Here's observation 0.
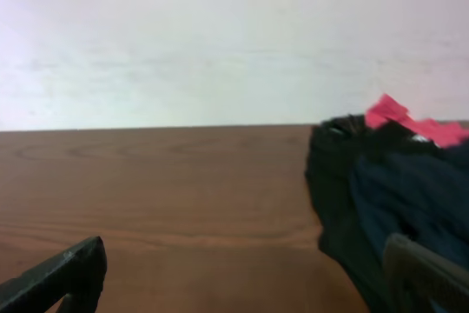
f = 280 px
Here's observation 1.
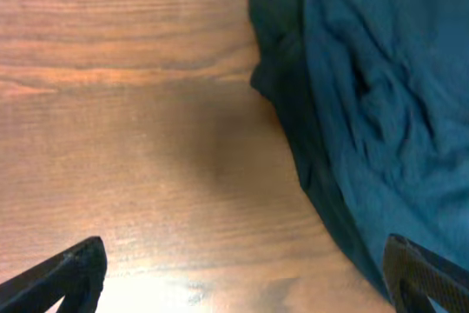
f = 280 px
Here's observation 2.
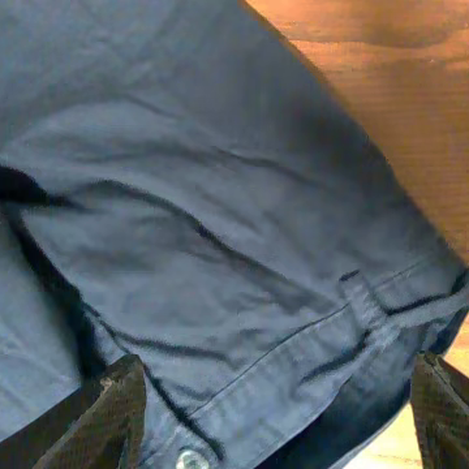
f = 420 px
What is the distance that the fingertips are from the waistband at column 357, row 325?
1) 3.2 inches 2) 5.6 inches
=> 2
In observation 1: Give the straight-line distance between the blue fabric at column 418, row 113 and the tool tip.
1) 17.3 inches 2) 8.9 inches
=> 2
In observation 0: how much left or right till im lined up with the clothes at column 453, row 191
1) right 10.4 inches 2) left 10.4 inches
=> 1
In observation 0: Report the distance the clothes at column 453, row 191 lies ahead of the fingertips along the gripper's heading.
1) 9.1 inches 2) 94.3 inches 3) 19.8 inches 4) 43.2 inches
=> 1
